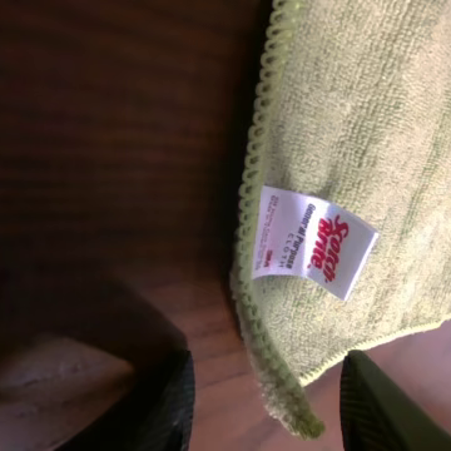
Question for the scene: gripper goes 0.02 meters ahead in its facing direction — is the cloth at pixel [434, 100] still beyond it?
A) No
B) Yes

B)

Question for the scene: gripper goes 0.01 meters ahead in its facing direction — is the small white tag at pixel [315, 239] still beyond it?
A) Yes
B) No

A)

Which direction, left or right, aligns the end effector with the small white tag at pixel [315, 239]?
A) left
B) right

B)

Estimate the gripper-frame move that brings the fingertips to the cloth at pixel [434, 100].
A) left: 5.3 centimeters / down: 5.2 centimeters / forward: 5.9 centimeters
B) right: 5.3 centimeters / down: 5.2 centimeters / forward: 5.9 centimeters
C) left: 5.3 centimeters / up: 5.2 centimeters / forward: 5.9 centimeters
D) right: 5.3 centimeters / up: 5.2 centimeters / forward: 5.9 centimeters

D)

